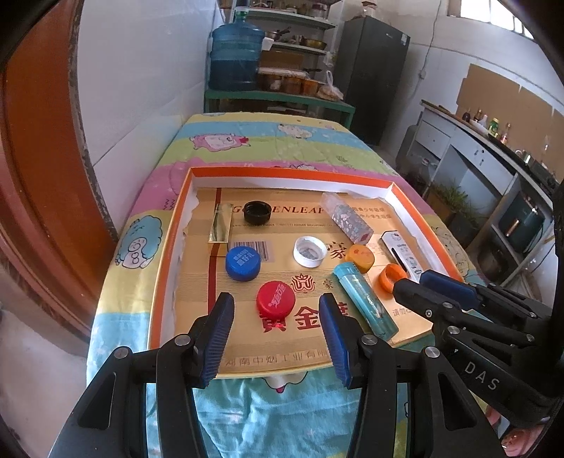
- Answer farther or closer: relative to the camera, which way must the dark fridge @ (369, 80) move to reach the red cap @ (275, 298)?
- closer
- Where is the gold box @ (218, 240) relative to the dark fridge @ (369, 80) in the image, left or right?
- left
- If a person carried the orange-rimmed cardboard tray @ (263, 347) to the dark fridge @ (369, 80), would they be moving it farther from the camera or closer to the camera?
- farther
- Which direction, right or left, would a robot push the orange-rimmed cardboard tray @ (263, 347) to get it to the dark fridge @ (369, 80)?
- right
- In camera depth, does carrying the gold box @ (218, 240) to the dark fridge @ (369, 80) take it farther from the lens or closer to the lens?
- farther
